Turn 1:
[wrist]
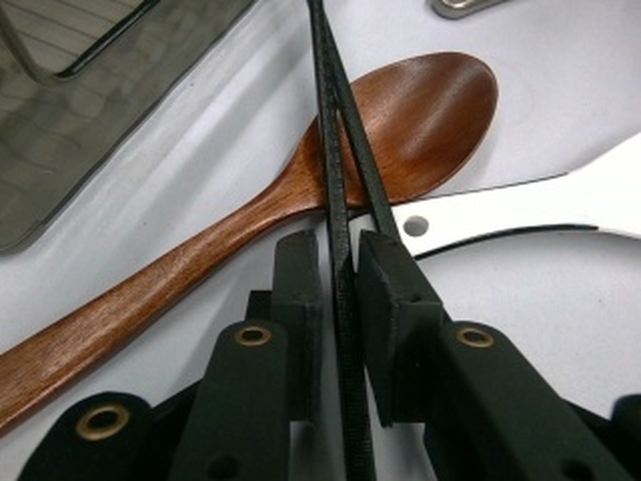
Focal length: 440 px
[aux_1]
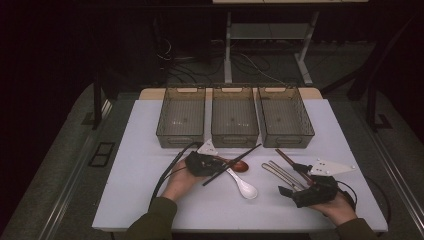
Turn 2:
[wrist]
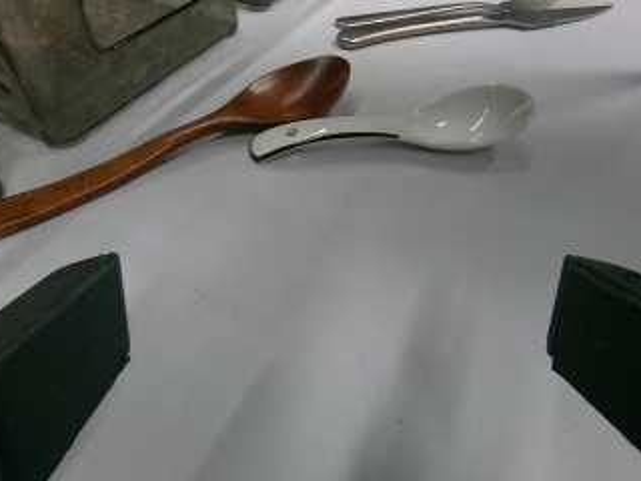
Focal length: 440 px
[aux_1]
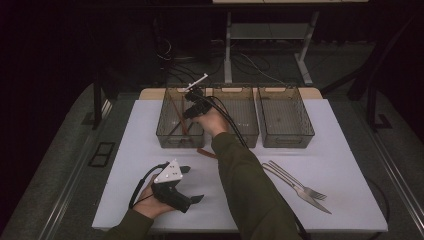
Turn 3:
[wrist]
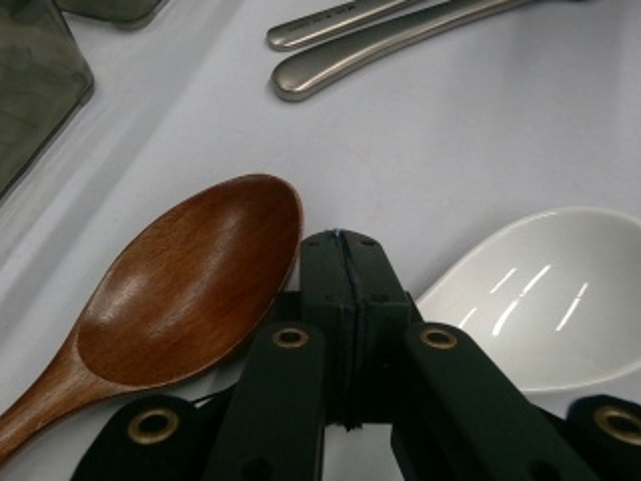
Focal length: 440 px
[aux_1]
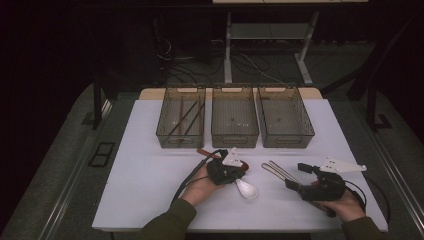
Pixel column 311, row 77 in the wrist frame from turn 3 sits 15.5 cm from the camera.
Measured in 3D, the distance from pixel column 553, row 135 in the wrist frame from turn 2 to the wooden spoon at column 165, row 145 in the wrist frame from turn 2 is 19.5 cm.
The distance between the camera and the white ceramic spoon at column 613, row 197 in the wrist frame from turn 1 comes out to 12.3 cm.
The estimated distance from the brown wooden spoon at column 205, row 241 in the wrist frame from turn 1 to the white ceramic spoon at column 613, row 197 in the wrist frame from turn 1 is 11.1 cm.
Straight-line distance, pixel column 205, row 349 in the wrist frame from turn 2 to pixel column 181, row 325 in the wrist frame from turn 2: 1.3 cm.
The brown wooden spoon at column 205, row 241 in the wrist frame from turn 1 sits 10.6 cm from the camera.
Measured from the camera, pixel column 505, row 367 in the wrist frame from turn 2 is 14.6 cm away.
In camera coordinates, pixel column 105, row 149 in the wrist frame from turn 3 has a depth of 14.2 cm.
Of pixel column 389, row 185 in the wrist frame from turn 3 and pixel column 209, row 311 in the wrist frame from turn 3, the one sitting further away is pixel column 389, row 185 in the wrist frame from turn 3.
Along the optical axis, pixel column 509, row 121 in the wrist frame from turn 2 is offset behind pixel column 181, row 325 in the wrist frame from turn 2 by 6.1 cm.
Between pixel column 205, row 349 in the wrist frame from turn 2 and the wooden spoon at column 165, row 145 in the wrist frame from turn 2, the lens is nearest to pixel column 205, row 349 in the wrist frame from turn 2.
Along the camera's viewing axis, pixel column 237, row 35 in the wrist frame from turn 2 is 27.7 cm out.
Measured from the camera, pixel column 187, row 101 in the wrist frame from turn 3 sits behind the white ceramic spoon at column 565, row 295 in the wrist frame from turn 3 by 4.3 cm.
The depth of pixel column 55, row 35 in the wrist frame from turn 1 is 9.2 cm.
